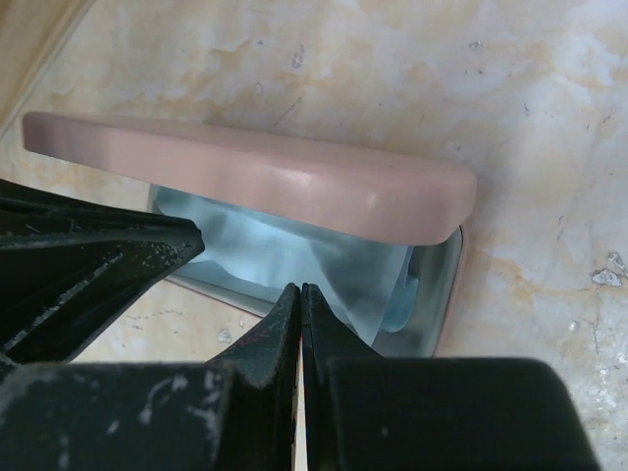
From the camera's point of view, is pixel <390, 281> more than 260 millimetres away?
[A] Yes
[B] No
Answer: [B] No
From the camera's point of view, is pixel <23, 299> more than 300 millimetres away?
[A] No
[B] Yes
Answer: [A] No
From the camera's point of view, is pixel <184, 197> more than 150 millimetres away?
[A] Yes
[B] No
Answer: [A] Yes
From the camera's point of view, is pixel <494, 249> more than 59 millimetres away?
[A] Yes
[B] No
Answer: [A] Yes
